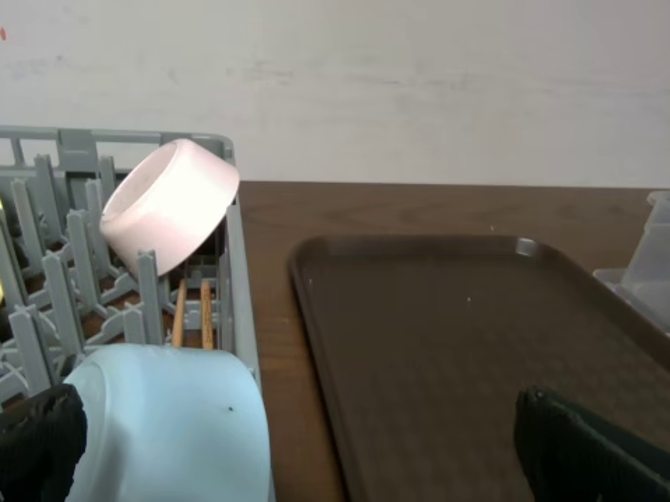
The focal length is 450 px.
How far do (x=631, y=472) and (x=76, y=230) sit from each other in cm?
32.7

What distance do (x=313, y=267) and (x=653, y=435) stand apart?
286 millimetres

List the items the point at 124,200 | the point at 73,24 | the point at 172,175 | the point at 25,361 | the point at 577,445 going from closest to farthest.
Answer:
the point at 577,445 → the point at 25,361 → the point at 172,175 → the point at 124,200 → the point at 73,24

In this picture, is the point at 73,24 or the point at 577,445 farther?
the point at 73,24

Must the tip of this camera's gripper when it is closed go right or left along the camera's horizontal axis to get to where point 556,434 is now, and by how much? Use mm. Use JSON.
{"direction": "right", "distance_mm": 48}

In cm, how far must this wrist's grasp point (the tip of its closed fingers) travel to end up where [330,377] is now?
23.3

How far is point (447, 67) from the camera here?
23.10 inches

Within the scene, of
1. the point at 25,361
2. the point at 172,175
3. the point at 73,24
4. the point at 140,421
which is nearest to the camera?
the point at 140,421

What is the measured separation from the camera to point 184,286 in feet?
1.19

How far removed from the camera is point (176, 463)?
0.445 feet

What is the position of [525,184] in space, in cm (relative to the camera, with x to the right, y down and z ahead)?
(28.5, -10.0, 70.9)

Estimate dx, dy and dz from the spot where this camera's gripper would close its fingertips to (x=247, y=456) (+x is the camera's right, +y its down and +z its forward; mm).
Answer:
(-20, 34, 52)

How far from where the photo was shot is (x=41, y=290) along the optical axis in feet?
1.09

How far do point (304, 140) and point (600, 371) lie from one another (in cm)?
41.0

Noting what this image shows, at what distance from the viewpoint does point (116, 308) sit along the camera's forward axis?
32.4 cm

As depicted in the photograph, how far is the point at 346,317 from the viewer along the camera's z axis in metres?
0.38

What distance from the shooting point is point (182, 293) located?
0.35 meters

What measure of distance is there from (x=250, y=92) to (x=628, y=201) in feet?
1.88

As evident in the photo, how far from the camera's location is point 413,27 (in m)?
0.55

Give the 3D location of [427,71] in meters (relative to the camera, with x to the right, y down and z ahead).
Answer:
(0.116, -0.227, 0.584)

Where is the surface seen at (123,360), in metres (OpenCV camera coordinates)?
(-0.075, 0.039, 0.154)

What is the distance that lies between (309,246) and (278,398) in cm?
19.1

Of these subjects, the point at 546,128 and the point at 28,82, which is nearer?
the point at 28,82

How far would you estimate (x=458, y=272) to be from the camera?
46.8 cm

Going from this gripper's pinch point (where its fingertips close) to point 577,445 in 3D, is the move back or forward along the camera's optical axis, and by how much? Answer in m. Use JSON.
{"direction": "back", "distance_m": 0.017}

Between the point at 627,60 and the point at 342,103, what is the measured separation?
0.39 meters

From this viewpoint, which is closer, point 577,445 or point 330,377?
point 577,445
